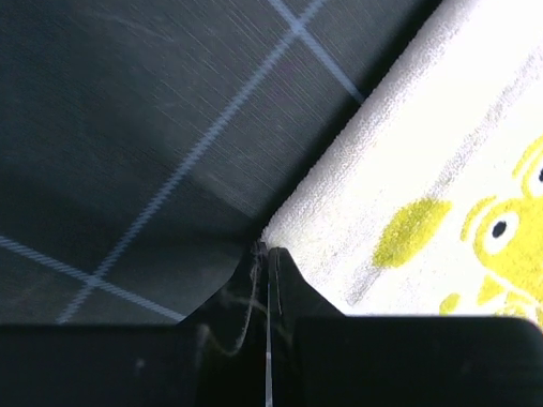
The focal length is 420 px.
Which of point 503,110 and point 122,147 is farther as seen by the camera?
point 503,110

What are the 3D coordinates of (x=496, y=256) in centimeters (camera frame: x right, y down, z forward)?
(11.7, 2.8, 21.6)

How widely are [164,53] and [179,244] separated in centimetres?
6.3

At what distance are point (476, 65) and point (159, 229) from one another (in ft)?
0.43

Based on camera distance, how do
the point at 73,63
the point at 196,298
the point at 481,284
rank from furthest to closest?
the point at 481,284, the point at 196,298, the point at 73,63

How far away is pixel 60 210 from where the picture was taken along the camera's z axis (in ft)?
0.41

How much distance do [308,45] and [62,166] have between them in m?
0.08

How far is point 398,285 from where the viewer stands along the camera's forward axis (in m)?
0.19

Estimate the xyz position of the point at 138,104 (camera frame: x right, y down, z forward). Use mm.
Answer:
(-38, -29, 121)

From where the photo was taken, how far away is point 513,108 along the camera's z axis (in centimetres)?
17.6

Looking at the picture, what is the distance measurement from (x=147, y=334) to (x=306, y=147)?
0.404 ft

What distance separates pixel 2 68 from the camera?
104mm

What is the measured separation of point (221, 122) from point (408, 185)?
8.2 centimetres

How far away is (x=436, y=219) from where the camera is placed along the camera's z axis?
0.604 ft

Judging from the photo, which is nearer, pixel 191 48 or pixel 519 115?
pixel 191 48

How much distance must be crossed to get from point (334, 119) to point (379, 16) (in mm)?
37

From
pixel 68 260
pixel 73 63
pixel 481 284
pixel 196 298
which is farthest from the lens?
pixel 481 284

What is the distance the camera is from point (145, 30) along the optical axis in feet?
0.37

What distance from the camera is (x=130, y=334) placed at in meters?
0.03

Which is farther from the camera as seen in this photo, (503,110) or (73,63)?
(503,110)

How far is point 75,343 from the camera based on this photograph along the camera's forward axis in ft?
0.11

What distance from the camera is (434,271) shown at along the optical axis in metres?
0.20

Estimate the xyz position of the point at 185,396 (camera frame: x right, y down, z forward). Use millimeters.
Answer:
(-6, 15, 32)
